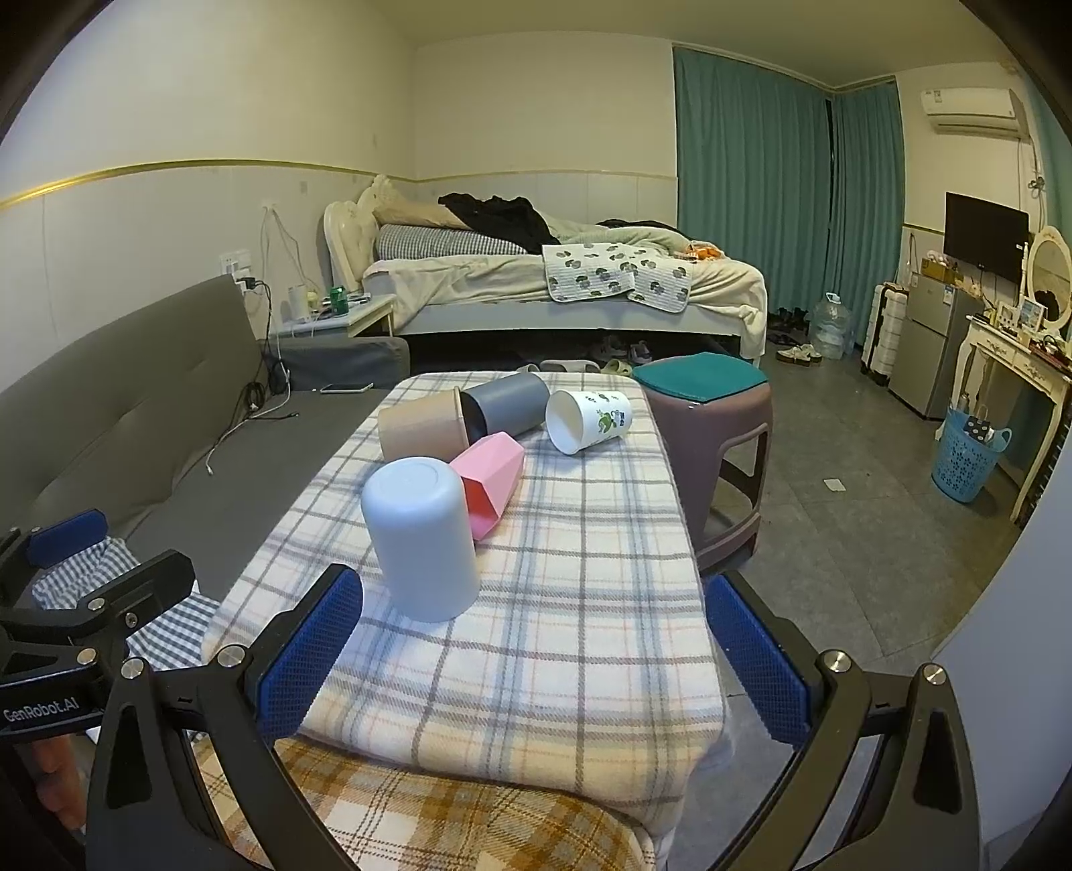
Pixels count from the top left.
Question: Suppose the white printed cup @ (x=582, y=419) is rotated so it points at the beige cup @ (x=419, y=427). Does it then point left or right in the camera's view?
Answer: left

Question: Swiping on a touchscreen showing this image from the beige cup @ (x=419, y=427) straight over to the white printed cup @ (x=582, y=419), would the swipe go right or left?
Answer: right

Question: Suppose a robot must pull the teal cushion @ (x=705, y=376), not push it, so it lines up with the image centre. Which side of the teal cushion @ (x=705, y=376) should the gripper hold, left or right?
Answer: left

